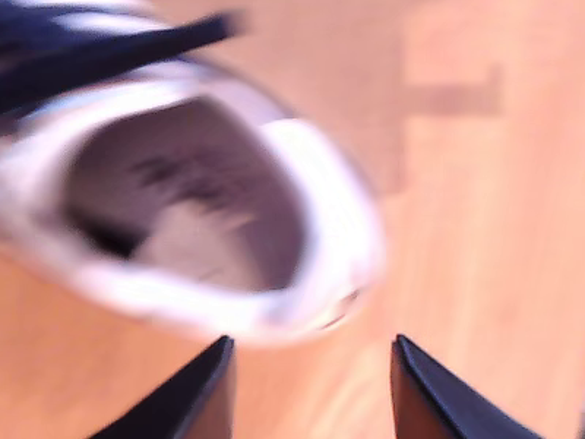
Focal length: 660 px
Give the 3D distance separating the spot at 433,432 and the spot at 47,284. Report lengths in inches. Number only.

9.0

The spot at 47,284: more than 20 in from the lens or not?

No.

What's the camera depth reading for the spot at 433,432, in inches? Number only.

3.9

Estimate how far from the lens the spot at 94,122 is. Report lengths in inches. Number only.

7.4

From where the camera is, is the spot at 574,356 the more distant one compared to the spot at 15,60?

Yes.

